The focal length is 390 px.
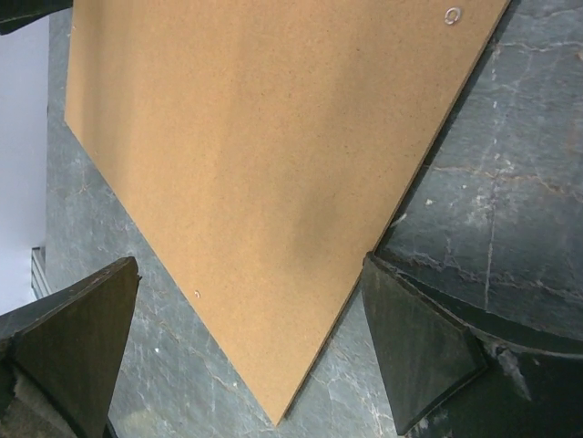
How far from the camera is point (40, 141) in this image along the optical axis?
57.4cm

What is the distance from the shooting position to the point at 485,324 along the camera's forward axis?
0.09m

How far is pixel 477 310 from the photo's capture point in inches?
3.78

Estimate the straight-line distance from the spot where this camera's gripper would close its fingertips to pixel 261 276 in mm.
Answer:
53

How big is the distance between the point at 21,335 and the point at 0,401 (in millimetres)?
12

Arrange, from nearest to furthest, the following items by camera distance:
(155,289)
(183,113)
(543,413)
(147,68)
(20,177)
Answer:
(543,413) → (183,113) → (147,68) → (155,289) → (20,177)

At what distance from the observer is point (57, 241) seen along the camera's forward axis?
19.80 inches

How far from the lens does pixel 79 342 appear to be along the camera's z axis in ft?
0.30

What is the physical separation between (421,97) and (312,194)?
0.189 feet

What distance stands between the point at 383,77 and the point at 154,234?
0.674 feet

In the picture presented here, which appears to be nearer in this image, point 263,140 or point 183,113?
point 263,140

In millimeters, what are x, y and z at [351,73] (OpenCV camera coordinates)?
(22, -55, 152)

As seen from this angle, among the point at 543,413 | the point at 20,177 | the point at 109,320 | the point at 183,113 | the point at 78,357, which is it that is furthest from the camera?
the point at 20,177

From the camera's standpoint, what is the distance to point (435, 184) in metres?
0.14

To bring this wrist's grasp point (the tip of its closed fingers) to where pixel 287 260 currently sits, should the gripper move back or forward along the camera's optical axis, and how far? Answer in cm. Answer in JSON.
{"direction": "forward", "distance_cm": 3.7}

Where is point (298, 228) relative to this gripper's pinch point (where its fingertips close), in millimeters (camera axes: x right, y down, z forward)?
(19, -13, 30)

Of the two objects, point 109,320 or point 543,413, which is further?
point 109,320

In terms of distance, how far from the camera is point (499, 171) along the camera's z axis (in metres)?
0.12

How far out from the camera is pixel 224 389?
23.7 cm

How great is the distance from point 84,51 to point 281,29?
0.918ft

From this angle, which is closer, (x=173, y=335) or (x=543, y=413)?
(x=543, y=413)

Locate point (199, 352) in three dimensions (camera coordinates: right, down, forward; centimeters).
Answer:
(-6.1, 8.8, 25.5)

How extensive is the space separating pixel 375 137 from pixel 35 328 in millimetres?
122

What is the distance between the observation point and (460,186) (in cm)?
13.0

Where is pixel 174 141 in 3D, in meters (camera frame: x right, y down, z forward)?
(-0.076, -0.050, 0.250)

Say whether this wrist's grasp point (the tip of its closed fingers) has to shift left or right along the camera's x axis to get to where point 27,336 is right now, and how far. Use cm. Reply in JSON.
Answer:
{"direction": "left", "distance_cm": 3.4}

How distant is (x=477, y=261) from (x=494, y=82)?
53 mm
